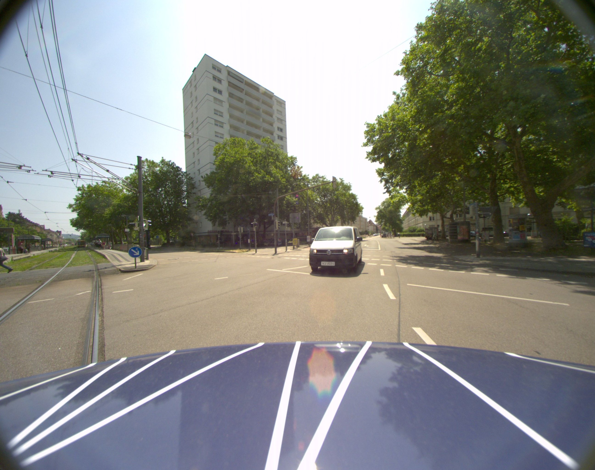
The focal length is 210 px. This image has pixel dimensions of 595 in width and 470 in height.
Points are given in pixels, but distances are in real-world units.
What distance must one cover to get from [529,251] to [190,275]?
24267 millimetres

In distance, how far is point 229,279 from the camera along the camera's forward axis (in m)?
8.53

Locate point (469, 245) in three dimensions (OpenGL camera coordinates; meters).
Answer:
(20.73, -1.00, -25.41)

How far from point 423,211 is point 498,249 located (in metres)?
24.7

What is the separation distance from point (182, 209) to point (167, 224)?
5.47m

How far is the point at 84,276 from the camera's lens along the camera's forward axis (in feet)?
34.7

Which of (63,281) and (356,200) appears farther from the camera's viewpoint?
(356,200)

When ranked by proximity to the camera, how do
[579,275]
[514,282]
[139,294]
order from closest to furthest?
[139,294], [514,282], [579,275]

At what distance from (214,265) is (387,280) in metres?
10.1

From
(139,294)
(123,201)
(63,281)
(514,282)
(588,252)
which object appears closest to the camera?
(139,294)

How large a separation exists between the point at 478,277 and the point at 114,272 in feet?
57.7

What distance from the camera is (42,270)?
13.5 m

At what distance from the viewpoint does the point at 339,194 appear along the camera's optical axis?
2488 inches

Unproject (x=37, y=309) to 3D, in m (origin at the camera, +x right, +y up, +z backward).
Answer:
(-6.86, -1.90, -5.48)

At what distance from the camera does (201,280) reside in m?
8.46

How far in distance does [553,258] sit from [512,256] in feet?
6.14

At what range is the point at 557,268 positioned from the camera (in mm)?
9213

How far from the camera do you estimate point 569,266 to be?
31.5 ft

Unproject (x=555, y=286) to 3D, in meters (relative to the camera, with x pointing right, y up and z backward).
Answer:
(8.18, -1.58, -6.66)

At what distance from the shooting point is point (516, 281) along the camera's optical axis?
7.42 meters

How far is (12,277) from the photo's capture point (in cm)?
1130

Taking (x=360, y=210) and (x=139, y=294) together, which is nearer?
(x=139, y=294)
